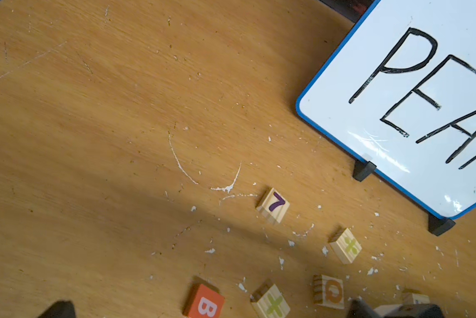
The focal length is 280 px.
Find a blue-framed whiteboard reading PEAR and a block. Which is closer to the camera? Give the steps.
Blue-framed whiteboard reading PEAR: at (444, 95), depth ≈ 35.4 cm
Block: at (206, 305), depth ≈ 26.6 cm
Comparison: 26.6 < 35.4
Answer: block
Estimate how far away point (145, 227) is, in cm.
28.4
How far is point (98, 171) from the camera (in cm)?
28.8
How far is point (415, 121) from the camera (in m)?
0.376
